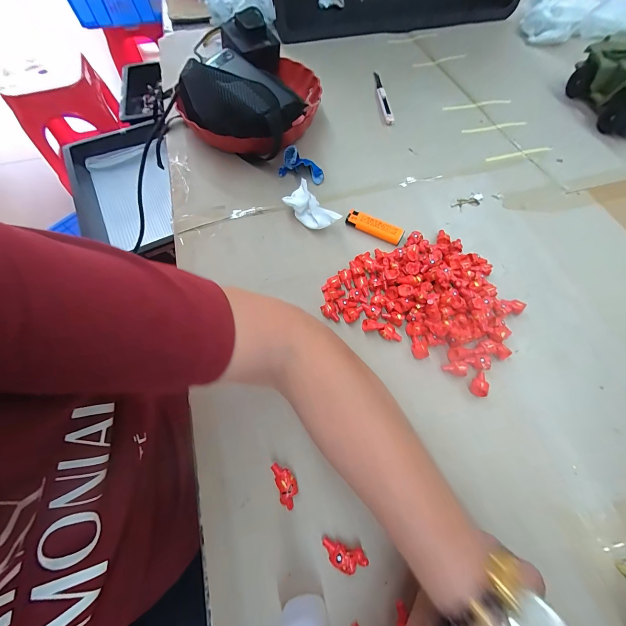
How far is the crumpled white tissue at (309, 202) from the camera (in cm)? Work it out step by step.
Edge pixels: (301, 178), (341, 218)
Real span ≈ 7.7 cm
Span in the image = √((341 − 301)² + (218 − 178)²) = 57 px
Focal length ≈ 280 px
Distance = focal length × real span ÷ span in the image = 280 × 7.7 ÷ 57 = 37.8 cm
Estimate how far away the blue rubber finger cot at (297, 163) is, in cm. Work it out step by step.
Edge pixels: (279, 168), (324, 178)
Real span ≈ 7.1 cm
Span in the image = √((324 − 279)² + (178 − 168)²) = 46 px
Distance = focal length × real span ÷ span in the image = 280 × 7.1 ÷ 46 = 43.2 cm
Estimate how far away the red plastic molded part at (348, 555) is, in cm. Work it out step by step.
Edge pixels: (327, 535), (348, 575)
Real span ≈ 3.8 cm
Span in the image = √((348 − 327)² + (575 − 535)²) = 45 px
Distance = focal length × real span ÷ span in the image = 280 × 3.8 ÷ 45 = 23.6 cm
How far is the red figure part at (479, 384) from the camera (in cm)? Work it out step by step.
Edge pixels: (480, 370), (480, 397)
Real span ≈ 2.9 cm
Span in the image = 397 − 370 = 27 px
Distance = focal length × real span ÷ span in the image = 280 × 2.9 ÷ 27 = 30.1 cm
